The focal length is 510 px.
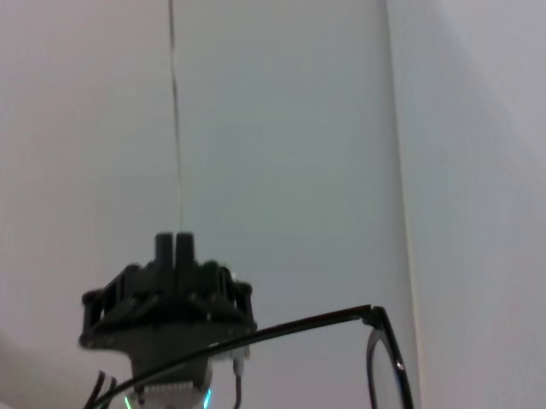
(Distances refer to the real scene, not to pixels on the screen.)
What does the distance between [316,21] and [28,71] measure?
454 mm

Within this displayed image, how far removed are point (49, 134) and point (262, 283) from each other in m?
0.390

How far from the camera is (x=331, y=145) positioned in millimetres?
839

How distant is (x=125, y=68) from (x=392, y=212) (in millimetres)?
480

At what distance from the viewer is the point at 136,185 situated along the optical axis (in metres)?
0.789

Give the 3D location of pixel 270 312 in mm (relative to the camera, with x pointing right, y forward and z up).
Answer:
(-12, 803, -166)

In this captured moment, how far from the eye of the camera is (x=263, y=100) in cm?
83.0

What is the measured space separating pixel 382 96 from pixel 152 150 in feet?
1.266

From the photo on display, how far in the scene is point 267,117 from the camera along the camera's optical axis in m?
0.828

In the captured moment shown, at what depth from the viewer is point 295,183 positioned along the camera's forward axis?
824 millimetres

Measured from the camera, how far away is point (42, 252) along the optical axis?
0.761m

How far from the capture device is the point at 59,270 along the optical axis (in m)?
0.763

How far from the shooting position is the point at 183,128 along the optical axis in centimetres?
80.6

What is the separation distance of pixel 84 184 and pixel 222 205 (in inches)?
8.16

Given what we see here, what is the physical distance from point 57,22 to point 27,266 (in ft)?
1.208

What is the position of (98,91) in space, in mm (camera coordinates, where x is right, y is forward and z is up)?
(-275, 793, 174)

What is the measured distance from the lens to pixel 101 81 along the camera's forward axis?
0.795m

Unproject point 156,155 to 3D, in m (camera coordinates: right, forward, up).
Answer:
(-0.188, 0.797, 0.078)
